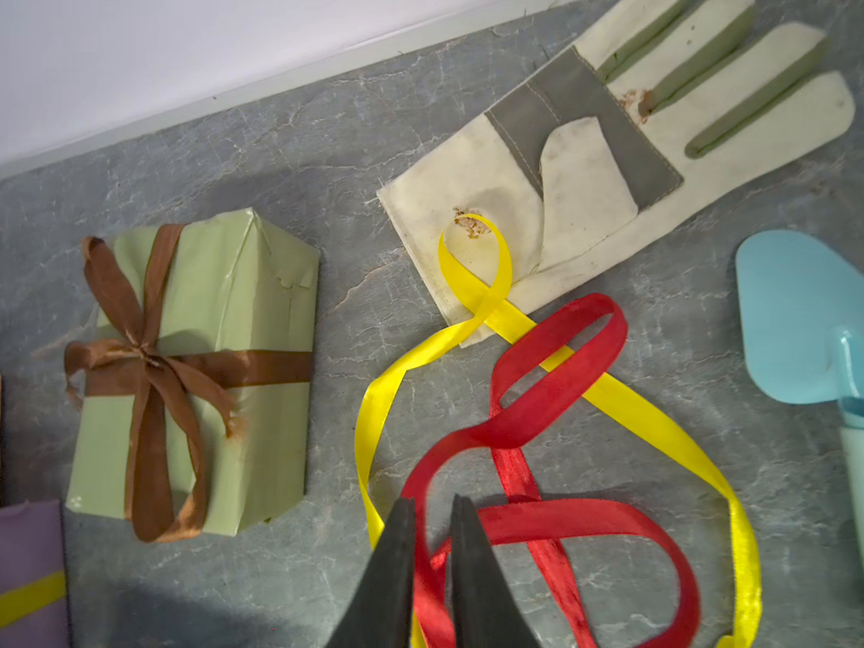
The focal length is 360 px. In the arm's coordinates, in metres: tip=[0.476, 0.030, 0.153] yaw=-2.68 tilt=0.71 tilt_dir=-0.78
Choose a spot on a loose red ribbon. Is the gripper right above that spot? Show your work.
Loose red ribbon: at (552, 386)
Spot straight below the gripper: (488, 450)
Offset right in the image ≈ 0.038 m
Offset up in the image ≈ 0.036 m
Image right, in the arm's axes = (cos(yaw), sin(yaw)) = (cos(-2.68), sin(-2.68)) = (-0.895, -0.445)
Image up, in the arm's axes = (-sin(yaw), cos(yaw)) = (0.445, -0.895)
Move = offset right × image right + offset up × image up = 0.038 × (-0.895, -0.445) + 0.036 × (0.445, -0.895) = (-0.018, -0.049) m
New position = tip + move = (0.476, 0.030) + (-0.018, -0.049) = (0.458, -0.019) m
Length of the move = √((-0.018)² + (-0.049)²) = 0.052 m
Lined up (within 0.02 m)? 0.052 ≥ 0.02, so no
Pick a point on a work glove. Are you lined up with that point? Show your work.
Work glove: at (581, 168)
Spot straight below the gripper: (488, 450)
Offset right in the image ≈ 0.062 m
Offset up in the image ≈ 0.162 m
Image right, in the arm's axes = (cos(yaw), sin(yaw)) = (cos(-2.68), sin(-2.68)) = (-0.895, -0.445)
Image up, in the arm's axes = (-sin(yaw), cos(yaw)) = (0.445, -0.895)
Move = offset right × image right + offset up × image up = 0.062 × (-0.895, -0.445) + 0.162 × (0.445, -0.895) = (0.017, -0.173) m
New position = tip + move = (0.476, 0.030) + (0.017, -0.173) = (0.493, -0.143) m
Length of the move = √(0.017² + (-0.173)²) = 0.174 m
Lined up (within 0.02 m)? 0.174 ≥ 0.02, so no
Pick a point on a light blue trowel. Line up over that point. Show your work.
Light blue trowel: at (829, 336)
Spot straight below the gripper: (488, 450)
Offset right in the image ≈ 0.168 m
Offset up in the image ≈ 0.059 m
Image right, in the arm's axes = (cos(yaw), sin(yaw)) = (cos(-2.68), sin(-2.68)) = (-0.895, -0.445)
Image up, in the arm's axes = (-sin(yaw), cos(yaw)) = (0.445, -0.895)
Move = offset right × image right + offset up × image up = 0.168 × (-0.895, -0.445) + 0.059 × (0.445, -0.895) = (-0.124, -0.128) m
New position = tip + move = (0.476, 0.030) + (-0.124, -0.128) = (0.352, -0.098) m
Length of the move = √((-0.124)² + (-0.128)²) = 0.178 m
Lined up to begin with (within 0.02 m)? 0.178 ≥ 0.02, so no
